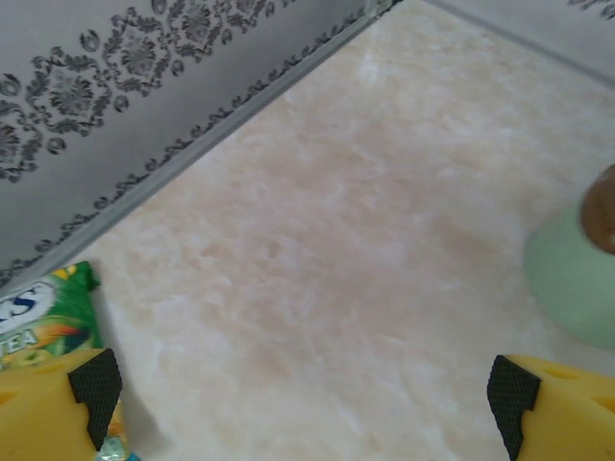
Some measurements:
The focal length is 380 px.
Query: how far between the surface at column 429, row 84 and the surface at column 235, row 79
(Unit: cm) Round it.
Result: Approx. 20 cm
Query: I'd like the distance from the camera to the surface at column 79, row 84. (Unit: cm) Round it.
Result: Approx. 27 cm
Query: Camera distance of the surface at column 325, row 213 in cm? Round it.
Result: Approx. 31 cm
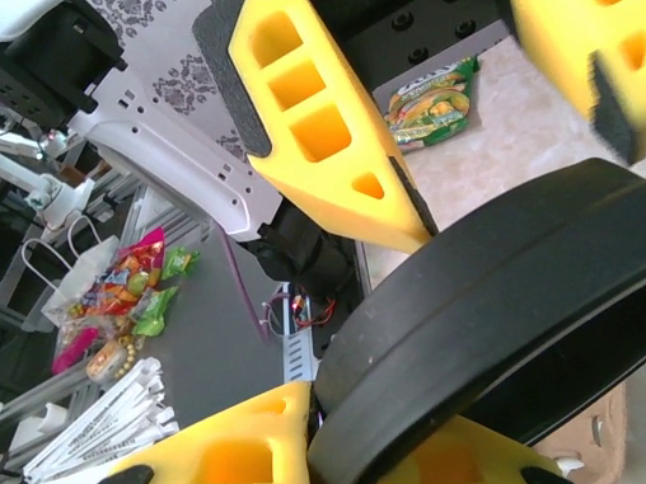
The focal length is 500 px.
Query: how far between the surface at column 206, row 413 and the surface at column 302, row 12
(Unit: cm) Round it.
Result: Approx. 61 cm
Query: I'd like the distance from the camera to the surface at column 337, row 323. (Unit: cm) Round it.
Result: Approx. 57 cm
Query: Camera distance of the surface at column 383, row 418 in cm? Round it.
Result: Approx. 5 cm
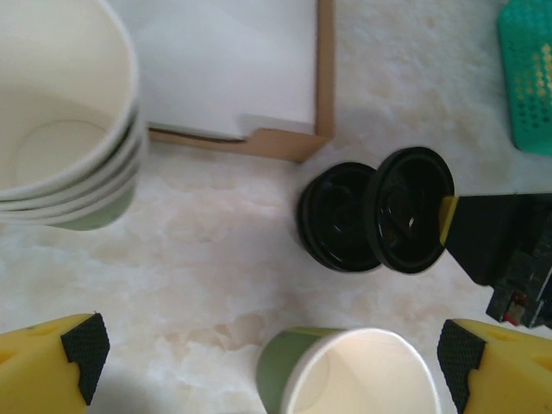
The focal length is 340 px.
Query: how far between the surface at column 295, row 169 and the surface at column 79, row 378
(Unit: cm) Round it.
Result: Approx. 25 cm
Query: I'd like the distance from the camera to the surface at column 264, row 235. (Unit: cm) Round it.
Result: Approx. 28 cm
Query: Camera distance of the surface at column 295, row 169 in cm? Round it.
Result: Approx. 31 cm
